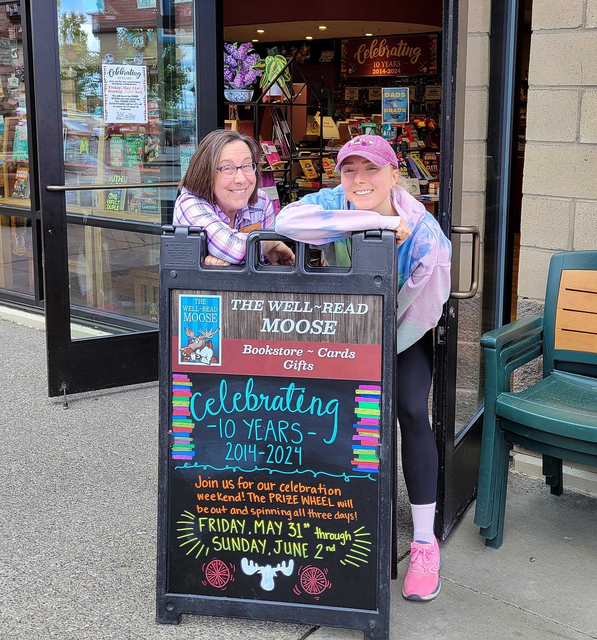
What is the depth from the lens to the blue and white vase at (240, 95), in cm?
568.8
